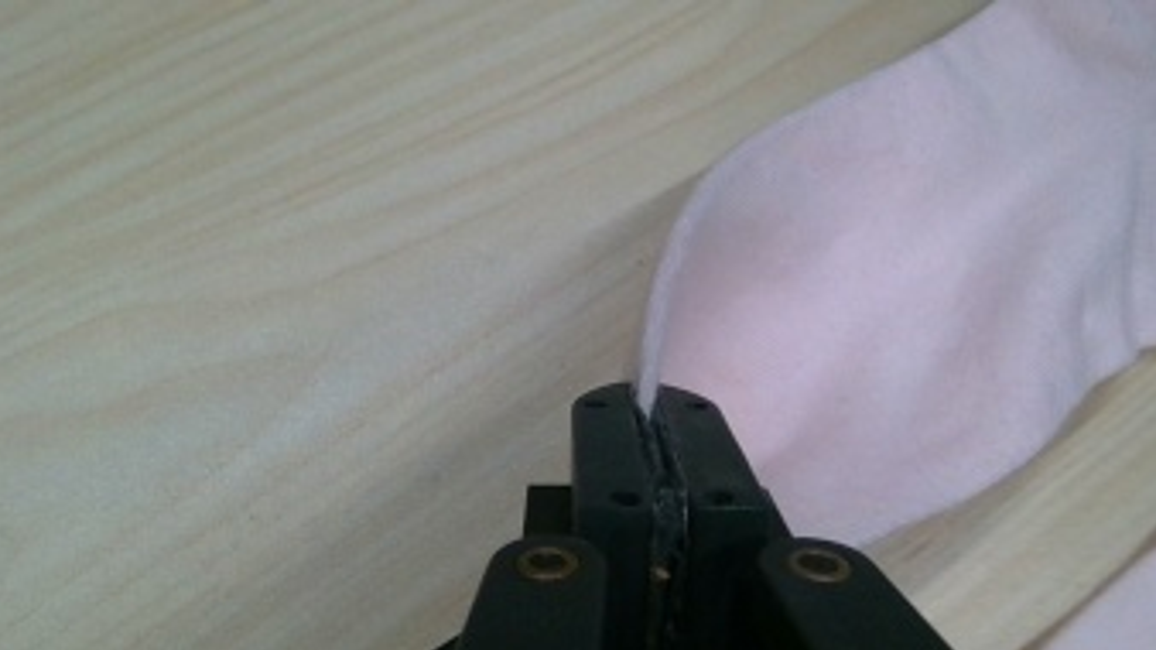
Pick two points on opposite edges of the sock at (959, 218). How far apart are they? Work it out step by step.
Real size ≈ 7.3 cm
Edges: (882, 71), (1064, 416)
Size in the image = √((1064 - 882)² + (416 - 71)²) = 390 px
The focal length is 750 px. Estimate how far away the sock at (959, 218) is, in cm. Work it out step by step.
Distance from the camera = focal length · real size / size in the image = 750 · 7.3 / 390 = 14.0 cm
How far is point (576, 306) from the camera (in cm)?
14.9
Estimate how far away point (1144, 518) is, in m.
0.149
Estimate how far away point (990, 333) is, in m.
0.134
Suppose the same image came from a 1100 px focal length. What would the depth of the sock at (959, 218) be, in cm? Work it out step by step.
Distance from the camera = focal length · real size / size in the image = 1100 · 7.3 / 390 = 20.6 cm
